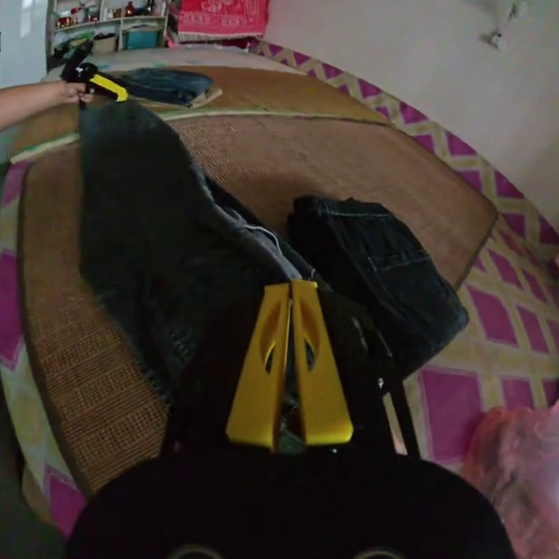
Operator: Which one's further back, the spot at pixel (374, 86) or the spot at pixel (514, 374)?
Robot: the spot at pixel (374, 86)
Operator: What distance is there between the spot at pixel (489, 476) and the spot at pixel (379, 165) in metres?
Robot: 1.24 m
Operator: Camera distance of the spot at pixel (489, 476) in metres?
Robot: 0.32 m
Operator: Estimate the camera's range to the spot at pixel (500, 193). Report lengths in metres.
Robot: 1.37 m
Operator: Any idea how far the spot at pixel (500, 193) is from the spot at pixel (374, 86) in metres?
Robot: 1.40 m
